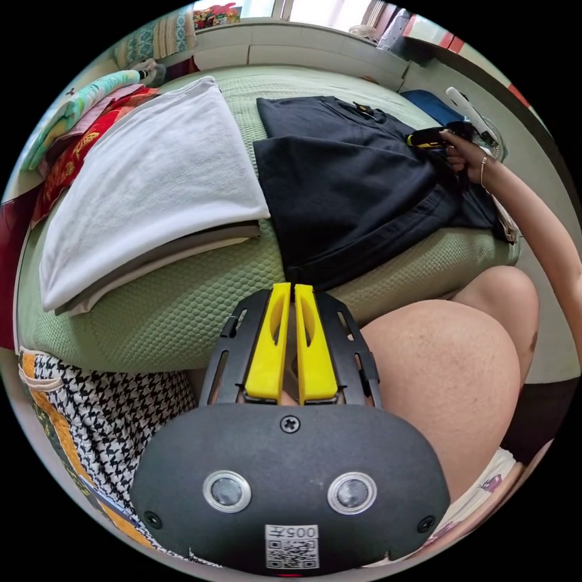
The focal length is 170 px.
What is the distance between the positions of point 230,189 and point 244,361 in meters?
0.132

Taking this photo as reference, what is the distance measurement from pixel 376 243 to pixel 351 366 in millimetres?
129

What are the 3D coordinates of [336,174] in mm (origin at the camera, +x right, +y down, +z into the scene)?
(49, -141, 165)

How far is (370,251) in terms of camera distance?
153 mm

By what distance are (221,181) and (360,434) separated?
0.597 ft

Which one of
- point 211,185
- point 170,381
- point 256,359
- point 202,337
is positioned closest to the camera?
point 256,359

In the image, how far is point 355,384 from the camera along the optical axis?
0.064 meters

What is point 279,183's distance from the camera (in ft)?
0.499

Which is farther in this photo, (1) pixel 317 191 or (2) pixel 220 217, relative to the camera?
(1) pixel 317 191

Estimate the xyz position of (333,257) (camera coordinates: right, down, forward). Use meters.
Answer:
(0.036, -0.034, 0.149)

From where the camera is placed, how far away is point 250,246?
14.6 cm

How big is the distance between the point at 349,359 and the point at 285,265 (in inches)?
4.05

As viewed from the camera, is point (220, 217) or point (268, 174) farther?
point (268, 174)

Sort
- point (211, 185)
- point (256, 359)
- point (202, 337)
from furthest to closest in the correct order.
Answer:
1. point (202, 337)
2. point (211, 185)
3. point (256, 359)

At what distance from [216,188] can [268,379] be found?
0.146 meters

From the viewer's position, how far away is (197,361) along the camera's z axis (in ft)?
0.507

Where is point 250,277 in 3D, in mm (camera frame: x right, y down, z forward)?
(-38, -15, 145)

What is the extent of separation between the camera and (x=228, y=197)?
0.121 m

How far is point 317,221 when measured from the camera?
0.153m

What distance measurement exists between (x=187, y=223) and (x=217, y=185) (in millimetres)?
42

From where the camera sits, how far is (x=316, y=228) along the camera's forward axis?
0.498ft

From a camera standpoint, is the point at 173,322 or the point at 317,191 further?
the point at 317,191

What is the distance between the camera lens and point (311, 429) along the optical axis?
0.045 m
